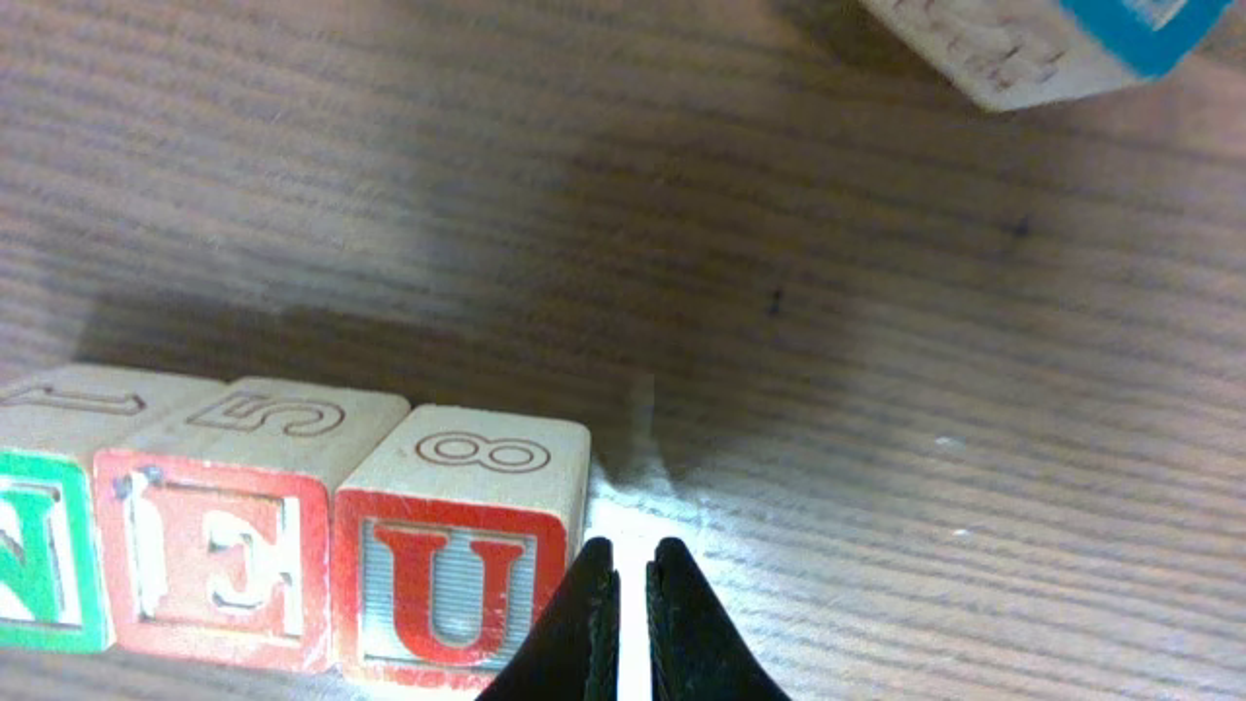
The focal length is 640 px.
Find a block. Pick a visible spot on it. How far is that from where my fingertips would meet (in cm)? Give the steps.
Where the fingertips would meet: pixel (621, 574), depth ≈ 9.5 cm
Block: pixel (219, 479), depth ≈ 8.1 cm
Forward = object depth - fingertip depth = 8.1 - 9.5 = -1.4 cm
Right of the fingertips ≈ -5.2 cm
Down from the fingertips ≈ -1.7 cm
Total distance = √(forward² + right² + down²) = √((-1.4)² + (-5.2)² + (-1.7)²) = 5.6 cm
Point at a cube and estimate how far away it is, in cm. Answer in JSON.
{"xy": [80, 405], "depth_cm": 9.2}
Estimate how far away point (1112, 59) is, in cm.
6.3
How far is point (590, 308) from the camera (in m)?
0.102
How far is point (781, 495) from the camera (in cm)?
10.9
